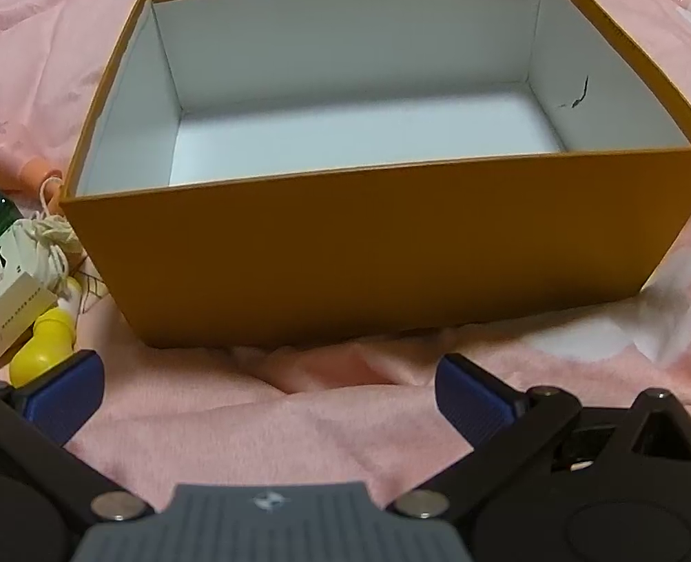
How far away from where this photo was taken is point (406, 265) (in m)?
0.222

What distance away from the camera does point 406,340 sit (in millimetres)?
260

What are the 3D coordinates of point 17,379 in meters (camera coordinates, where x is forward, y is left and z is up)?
(0.222, 0.164, -0.054)

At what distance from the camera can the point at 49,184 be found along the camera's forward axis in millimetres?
290

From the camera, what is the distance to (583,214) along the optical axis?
0.695 ft

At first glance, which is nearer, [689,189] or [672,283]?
[689,189]

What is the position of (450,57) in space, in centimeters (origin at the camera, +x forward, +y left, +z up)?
(37.3, -8.6, 17.1)

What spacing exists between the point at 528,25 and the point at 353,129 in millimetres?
166

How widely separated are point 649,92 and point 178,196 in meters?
0.249

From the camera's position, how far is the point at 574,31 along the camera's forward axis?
0.298m

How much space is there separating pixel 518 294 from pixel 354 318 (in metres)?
0.085

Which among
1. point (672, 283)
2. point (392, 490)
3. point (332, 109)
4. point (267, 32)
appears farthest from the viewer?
point (332, 109)

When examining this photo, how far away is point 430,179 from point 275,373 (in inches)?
4.88

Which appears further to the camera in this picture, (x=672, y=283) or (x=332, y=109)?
(x=332, y=109)

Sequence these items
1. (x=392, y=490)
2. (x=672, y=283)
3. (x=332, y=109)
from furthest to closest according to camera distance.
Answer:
(x=332, y=109) → (x=672, y=283) → (x=392, y=490)

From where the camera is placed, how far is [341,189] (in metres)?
0.184

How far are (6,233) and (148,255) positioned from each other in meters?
0.142

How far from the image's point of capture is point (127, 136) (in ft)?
0.834

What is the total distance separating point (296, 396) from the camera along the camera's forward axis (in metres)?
0.214

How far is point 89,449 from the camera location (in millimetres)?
192

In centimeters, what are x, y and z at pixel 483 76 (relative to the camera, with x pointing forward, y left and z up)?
(39.0, -11.7, 16.3)

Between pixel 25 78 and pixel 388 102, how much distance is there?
296 millimetres

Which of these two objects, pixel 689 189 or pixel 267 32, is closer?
pixel 689 189
